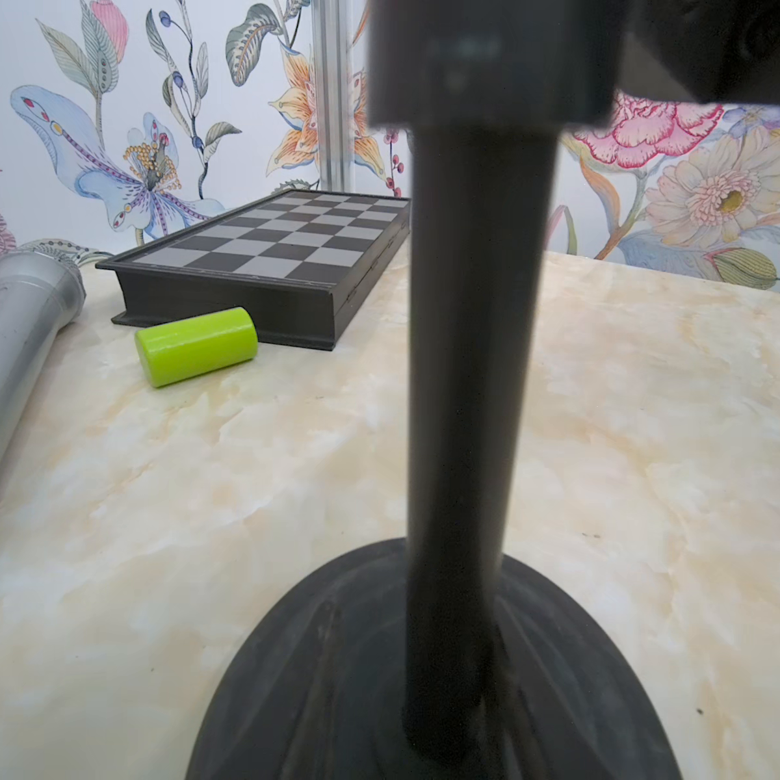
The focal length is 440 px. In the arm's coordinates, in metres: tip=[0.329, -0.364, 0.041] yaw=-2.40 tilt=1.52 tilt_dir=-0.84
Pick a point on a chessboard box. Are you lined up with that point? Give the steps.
Chessboard box: pixel (303, 310)
Going straight down, the gripper lands at: (405, 726)
Error right in the picture ≈ -0.066 m
Error up in the picture ≈ 0.203 m
Picture right, in the arm's axes = (cos(yaw), sin(yaw)) = (cos(-2.40), sin(-2.40)) = (-0.737, -0.675)
Picture up, in the arm's axes = (-sin(yaw), cos(yaw)) = (0.675, -0.737)
Move = error right * picture right + error up * picture up = -0.066 * (-0.737, -0.675) + 0.203 * (0.675, -0.737) = (0.186, -0.105) m
New position = tip + move = (0.329, -0.364) + (0.186, -0.105) = (0.515, -0.469) m
Distance to move = sqrt(0.186^2 + (-0.105)^2) = 0.214 m
Lined up (within 0.02 m)? 0.214 >= 0.02, so no
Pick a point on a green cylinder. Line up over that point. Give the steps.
Green cylinder: pixel (186, 348)
Going straight down, the gripper lands at: (405, 726)
Error right in the picture ≈ -0.118 m
Error up in the picture ≈ 0.153 m
Picture right, in the arm's axes = (cos(yaw), sin(yaw)) = (cos(-2.40), sin(-2.40)) = (-0.737, -0.675)
Picture up, in the arm's axes = (-sin(yaw), cos(yaw)) = (0.675, -0.737)
Move = error right * picture right + error up * picture up = -0.118 * (-0.737, -0.675) + 0.153 * (0.675, -0.737) = (0.190, -0.033) m
New position = tip + move = (0.329, -0.364) + (0.190, -0.033) = (0.519, -0.397) m
Distance to move = sqrt(0.190^2 + (-0.033)^2) = 0.193 m
Lined up before moving (within 0.02 m)? 0.193 >= 0.02, so no
